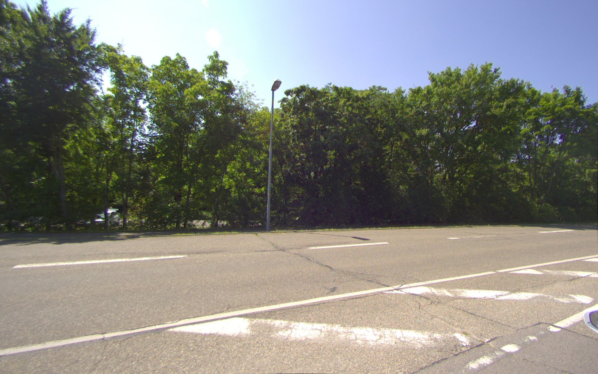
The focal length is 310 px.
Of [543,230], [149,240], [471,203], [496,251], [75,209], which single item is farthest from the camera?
[471,203]

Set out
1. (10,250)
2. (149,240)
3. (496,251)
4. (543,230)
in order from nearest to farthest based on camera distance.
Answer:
(10,250) → (496,251) → (149,240) → (543,230)

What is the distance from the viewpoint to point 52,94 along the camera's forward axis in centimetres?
1417

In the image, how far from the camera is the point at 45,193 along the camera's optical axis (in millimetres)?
16220

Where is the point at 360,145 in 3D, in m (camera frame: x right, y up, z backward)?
(3.59, 2.56, -18.49)

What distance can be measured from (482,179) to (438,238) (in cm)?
1732

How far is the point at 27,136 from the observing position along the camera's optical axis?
13.5m

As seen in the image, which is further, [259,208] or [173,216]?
[259,208]

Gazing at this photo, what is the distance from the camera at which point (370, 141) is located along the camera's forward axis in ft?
60.7

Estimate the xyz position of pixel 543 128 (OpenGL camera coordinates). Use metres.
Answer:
(19.10, 4.63, -24.23)

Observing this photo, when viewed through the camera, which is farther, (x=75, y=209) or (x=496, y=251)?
(x=75, y=209)

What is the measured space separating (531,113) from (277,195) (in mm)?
21873

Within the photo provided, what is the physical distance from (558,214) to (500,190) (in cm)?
722

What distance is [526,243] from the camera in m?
9.14

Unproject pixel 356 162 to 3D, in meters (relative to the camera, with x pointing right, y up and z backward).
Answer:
(3.75, 1.75, -20.97)

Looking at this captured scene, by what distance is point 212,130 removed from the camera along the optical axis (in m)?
16.2

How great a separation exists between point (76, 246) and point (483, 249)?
10.5m

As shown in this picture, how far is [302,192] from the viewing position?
804 inches

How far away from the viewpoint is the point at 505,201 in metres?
24.5

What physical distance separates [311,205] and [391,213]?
19.0 ft

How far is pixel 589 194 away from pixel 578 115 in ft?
37.2

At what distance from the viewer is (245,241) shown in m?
8.84
